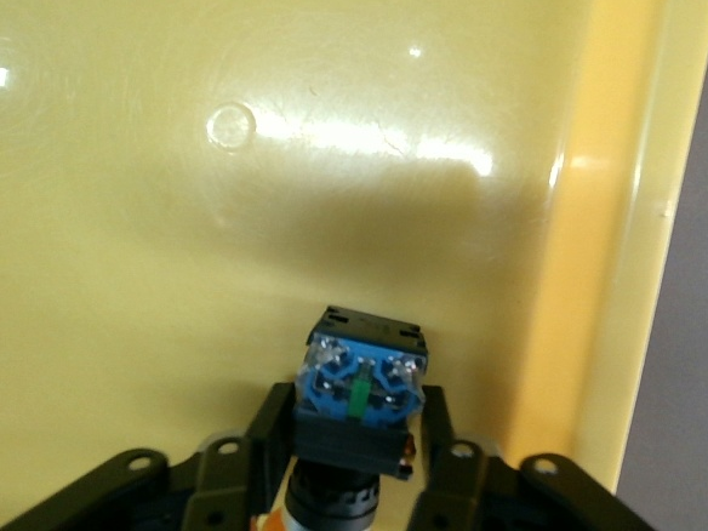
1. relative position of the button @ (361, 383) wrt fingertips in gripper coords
Right by 0.3 centimeters, then up by 2.5 centimeters, then back by 3.3 centimeters
